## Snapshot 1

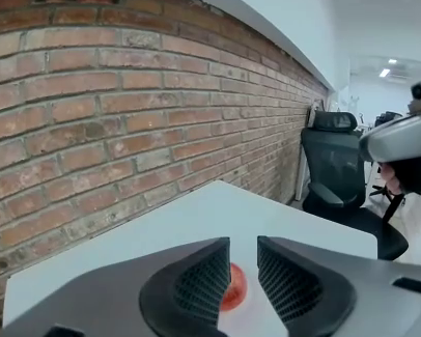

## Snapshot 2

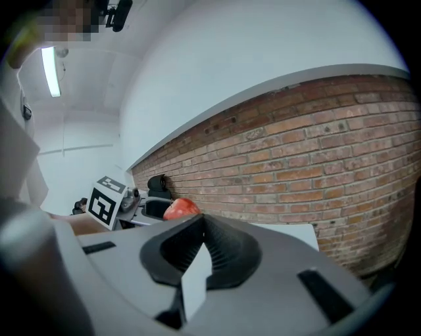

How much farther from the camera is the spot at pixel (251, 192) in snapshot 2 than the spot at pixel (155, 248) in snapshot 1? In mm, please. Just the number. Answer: 148
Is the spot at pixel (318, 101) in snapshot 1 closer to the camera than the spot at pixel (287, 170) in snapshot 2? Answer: No
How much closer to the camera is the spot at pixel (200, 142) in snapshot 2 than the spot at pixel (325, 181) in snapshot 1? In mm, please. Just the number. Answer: 148
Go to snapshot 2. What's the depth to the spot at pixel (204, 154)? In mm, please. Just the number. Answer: 656
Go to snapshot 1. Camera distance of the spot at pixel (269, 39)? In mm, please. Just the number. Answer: 600
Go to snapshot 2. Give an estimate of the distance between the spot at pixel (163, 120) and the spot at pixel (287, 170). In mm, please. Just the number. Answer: 833
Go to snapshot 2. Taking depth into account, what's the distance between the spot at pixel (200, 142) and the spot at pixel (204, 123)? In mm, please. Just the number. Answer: 128
